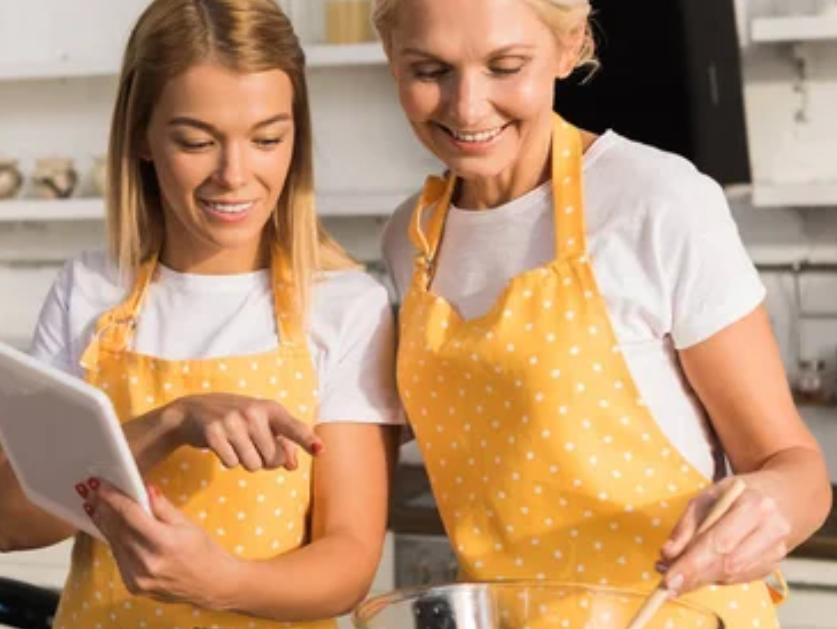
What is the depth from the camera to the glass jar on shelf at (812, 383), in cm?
349.4
